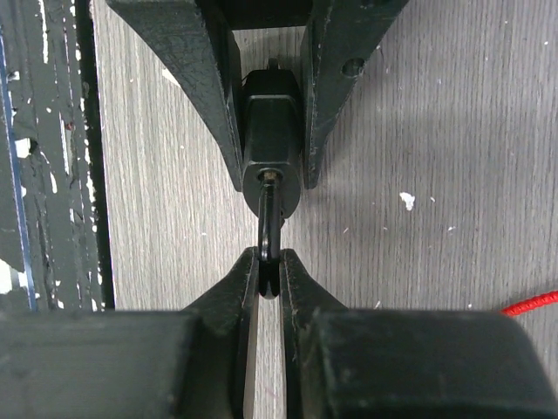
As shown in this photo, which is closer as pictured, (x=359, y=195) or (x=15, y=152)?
(x=359, y=195)

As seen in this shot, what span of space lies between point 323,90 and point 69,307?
236 millimetres

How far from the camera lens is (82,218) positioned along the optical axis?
23.6 cm

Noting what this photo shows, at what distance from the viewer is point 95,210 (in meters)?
0.233

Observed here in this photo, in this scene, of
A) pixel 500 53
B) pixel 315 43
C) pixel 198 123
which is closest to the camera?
pixel 315 43

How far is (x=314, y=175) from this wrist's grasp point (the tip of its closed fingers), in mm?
48

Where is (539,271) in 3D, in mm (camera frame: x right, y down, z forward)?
(138, 30, 176)

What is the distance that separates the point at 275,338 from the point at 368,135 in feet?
0.439

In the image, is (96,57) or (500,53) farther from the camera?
(96,57)

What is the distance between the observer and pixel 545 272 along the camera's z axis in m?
0.176

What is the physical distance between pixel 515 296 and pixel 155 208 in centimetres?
21.4

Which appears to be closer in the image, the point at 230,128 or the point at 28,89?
the point at 230,128

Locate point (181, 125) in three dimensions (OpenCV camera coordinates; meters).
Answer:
(-0.057, -0.054, 0.209)

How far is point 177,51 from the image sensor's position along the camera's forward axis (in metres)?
0.104

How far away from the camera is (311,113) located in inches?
5.31

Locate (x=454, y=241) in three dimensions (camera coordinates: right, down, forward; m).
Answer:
(0.097, 0.015, 0.184)

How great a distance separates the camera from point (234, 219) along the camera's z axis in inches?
8.27

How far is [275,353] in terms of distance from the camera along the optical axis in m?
0.216

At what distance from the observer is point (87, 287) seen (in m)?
0.242

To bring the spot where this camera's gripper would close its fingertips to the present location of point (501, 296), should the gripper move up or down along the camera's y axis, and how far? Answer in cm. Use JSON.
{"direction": "down", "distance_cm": 2.7}

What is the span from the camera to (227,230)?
21.2 cm

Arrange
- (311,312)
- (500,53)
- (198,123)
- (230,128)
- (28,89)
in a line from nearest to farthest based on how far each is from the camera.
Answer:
(311,312), (230,128), (500,53), (198,123), (28,89)

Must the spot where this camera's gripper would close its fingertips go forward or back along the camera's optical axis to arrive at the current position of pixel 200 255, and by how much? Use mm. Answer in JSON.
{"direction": "forward", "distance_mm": 69}

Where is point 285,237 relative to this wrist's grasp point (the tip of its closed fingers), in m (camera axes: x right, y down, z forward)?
(0.009, -0.003, 0.055)

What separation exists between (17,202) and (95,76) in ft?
0.351

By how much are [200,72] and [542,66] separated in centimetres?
16.4

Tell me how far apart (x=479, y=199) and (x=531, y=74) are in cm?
6.4
